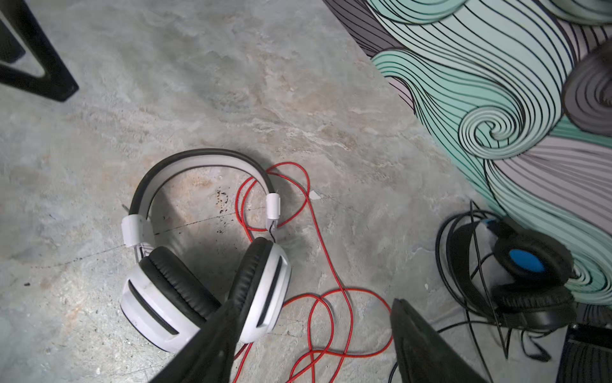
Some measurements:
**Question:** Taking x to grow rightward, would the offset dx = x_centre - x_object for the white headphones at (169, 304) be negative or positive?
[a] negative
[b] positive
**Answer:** [b]

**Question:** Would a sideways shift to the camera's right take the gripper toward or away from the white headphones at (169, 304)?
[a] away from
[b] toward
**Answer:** [a]

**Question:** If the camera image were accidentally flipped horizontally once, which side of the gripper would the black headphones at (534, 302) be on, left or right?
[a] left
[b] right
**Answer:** [a]

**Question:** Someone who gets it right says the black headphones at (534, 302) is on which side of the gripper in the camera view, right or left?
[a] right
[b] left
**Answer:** [a]

